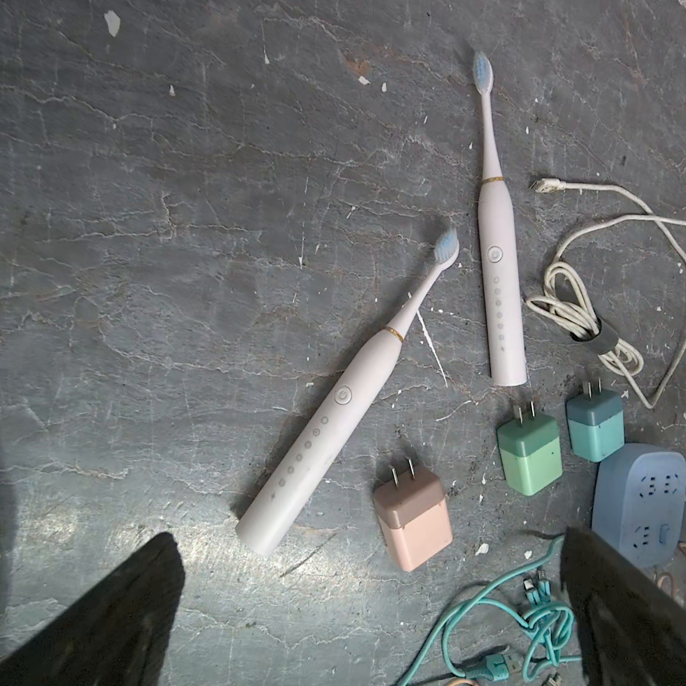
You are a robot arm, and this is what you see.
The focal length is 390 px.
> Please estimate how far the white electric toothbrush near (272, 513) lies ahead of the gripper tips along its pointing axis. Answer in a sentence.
To be level with the white electric toothbrush near (272, 513), the gripper must still advance 8.3 centimetres.
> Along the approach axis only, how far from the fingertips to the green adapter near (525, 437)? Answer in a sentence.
Along the gripper's pointing direction, the green adapter near (525, 437) lies ahead of the fingertips by 16.0 centimetres.
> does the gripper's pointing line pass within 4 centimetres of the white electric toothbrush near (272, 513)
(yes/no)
no
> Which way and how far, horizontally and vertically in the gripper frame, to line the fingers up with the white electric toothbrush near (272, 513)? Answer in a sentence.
The sideways and vertical offset from the gripper's axis to the white electric toothbrush near (272, 513) is 5.4 centimetres to the left and 8.4 centimetres down.
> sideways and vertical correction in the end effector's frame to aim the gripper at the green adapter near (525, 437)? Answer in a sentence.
To line the gripper up with the green adapter near (525, 437) in its own frame, it should move 11.0 centimetres to the right and 10.1 centimetres down.
